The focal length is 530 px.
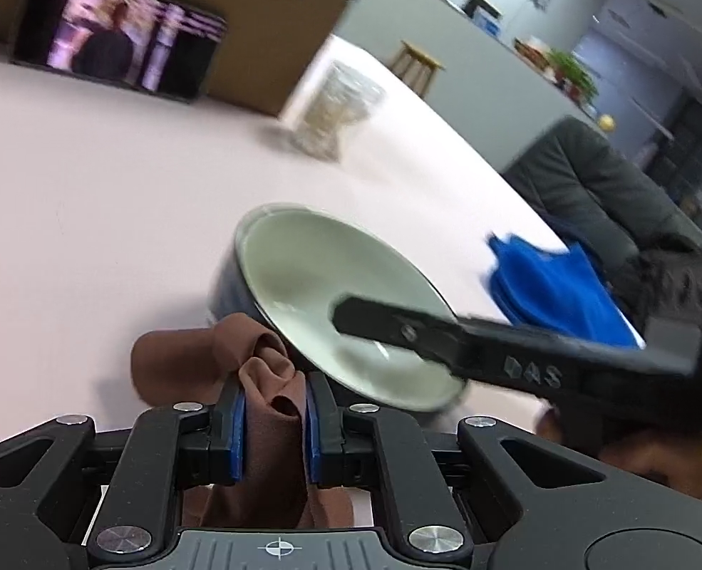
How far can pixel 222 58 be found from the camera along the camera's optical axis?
16.39 inches

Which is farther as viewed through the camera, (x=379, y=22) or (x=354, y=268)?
(x=379, y=22)

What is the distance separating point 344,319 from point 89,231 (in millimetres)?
130

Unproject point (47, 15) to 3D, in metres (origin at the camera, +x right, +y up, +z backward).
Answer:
(-0.209, 0.190, -0.294)

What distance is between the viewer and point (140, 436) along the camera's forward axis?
0.278 feet

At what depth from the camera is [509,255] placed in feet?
1.648

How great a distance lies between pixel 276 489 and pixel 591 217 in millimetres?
1941

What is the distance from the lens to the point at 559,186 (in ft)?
6.310

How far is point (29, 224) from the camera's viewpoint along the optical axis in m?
0.212

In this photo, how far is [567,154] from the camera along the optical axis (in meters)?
1.970

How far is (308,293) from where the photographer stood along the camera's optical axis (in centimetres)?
24.6

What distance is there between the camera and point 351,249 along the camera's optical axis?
0.254 m

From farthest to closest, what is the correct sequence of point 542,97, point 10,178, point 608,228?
point 542,97
point 608,228
point 10,178

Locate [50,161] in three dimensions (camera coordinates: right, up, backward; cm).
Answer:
(-16.4, 6.7, -25.3)

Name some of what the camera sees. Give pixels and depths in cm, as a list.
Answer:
- brown cloth (259,404): 11.6 cm

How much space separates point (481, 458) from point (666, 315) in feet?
0.643

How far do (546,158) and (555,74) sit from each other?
2.239m

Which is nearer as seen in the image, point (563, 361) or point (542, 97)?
point (563, 361)
